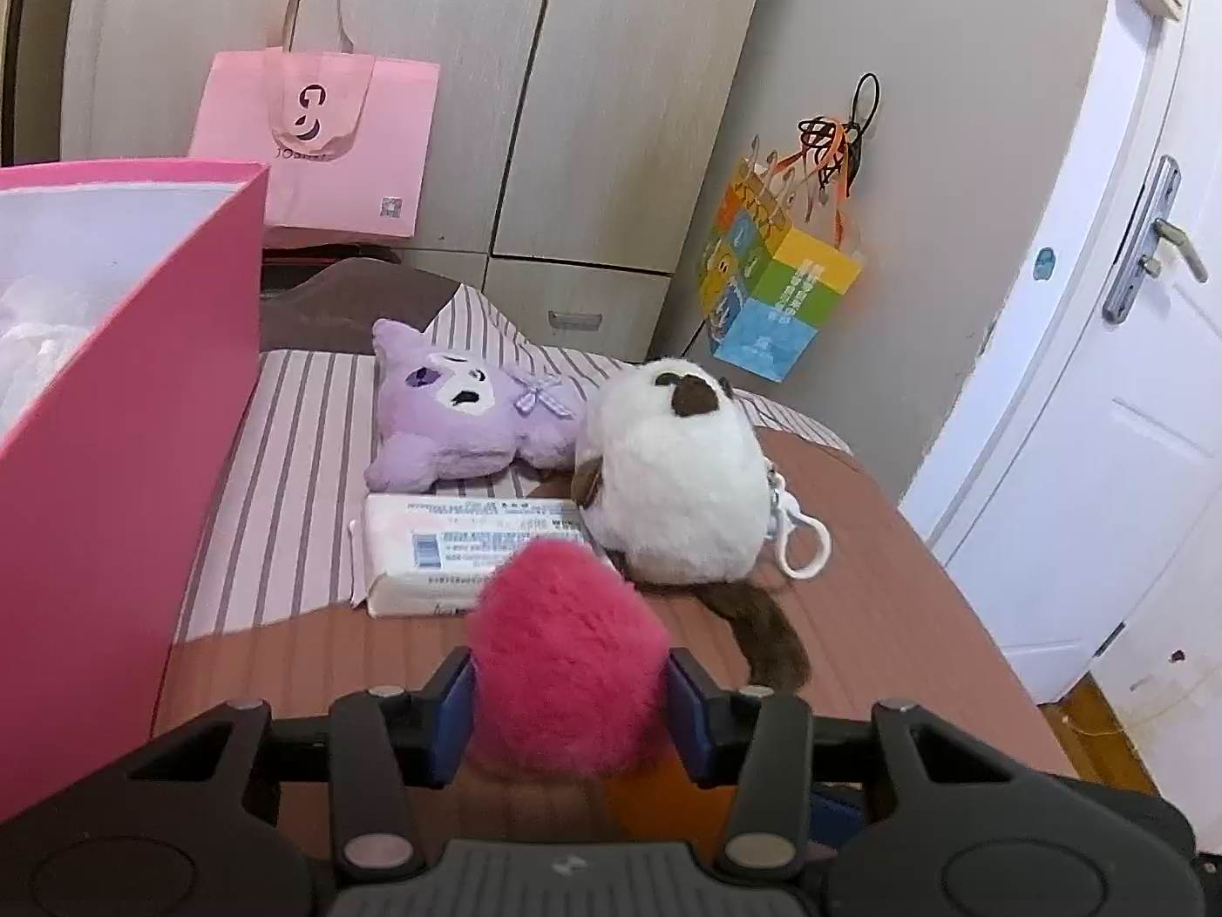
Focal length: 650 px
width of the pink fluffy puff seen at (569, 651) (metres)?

Something like 0.043 m.

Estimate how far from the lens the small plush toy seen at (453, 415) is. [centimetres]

25.0 cm or so.

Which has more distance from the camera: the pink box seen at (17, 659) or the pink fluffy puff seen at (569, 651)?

It's the pink fluffy puff.

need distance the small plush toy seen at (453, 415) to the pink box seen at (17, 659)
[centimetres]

About 19.0 cm.

